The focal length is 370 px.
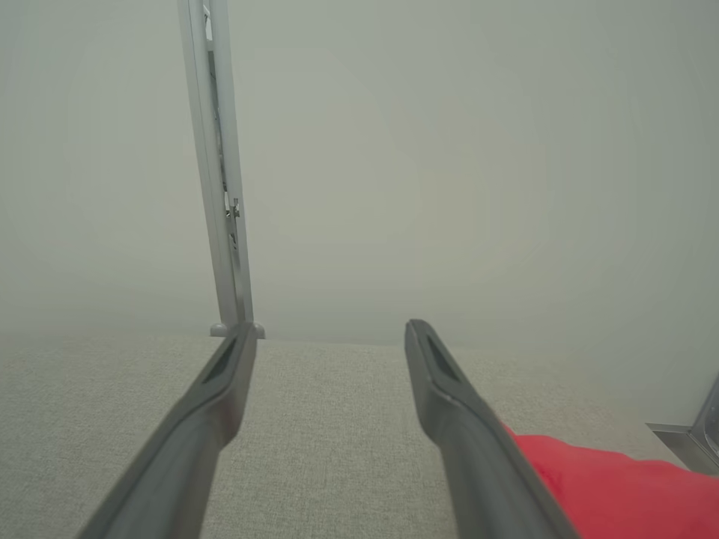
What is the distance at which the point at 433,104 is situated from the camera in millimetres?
624

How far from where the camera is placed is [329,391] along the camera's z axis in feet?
1.204

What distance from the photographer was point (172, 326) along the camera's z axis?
2.514ft

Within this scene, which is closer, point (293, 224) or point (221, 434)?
point (221, 434)

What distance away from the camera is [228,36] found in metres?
0.604

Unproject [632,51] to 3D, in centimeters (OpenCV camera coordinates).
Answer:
(39.9, -32.0, 58.6)

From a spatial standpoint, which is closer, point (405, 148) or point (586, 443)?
point (586, 443)

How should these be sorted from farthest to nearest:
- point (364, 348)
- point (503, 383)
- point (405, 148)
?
point (405, 148), point (364, 348), point (503, 383)

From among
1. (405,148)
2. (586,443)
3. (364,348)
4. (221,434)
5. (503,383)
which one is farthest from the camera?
(405,148)

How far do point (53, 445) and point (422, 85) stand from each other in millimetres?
655

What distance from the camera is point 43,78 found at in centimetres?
61.5

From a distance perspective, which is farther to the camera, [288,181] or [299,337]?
[299,337]

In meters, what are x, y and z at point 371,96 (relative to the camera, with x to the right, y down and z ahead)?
(0.018, -0.279, 0.624)

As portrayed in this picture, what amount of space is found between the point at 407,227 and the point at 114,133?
0.554 meters

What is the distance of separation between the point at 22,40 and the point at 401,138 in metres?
0.673

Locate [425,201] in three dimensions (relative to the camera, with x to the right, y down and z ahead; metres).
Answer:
(0.112, -0.118, 0.674)

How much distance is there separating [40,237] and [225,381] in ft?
2.959

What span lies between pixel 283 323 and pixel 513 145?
53.5cm

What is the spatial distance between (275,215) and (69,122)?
40.7cm

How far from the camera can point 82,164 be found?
661 millimetres

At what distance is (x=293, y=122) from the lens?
64.2cm

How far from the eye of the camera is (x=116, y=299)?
0.754 m

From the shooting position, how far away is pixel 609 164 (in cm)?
63.9
